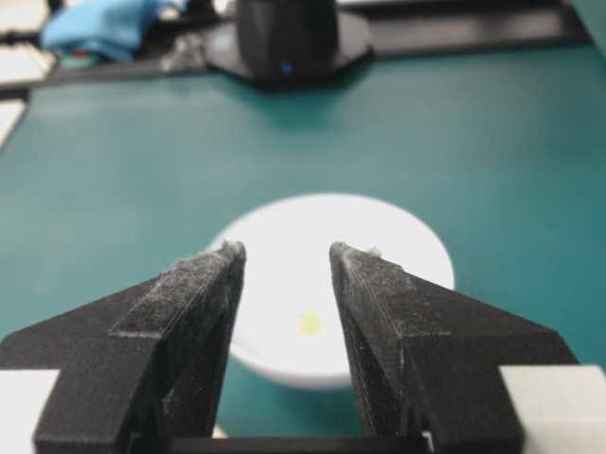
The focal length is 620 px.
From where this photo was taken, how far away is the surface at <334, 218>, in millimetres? Approximately 436 millimetres.
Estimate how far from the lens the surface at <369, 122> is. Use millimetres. 645 millimetres from the camera.
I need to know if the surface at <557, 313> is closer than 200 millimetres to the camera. nope
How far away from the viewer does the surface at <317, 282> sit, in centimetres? I'd say 43.3 centimetres.
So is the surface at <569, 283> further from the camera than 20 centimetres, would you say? yep
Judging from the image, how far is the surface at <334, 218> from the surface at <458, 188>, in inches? 6.4 inches
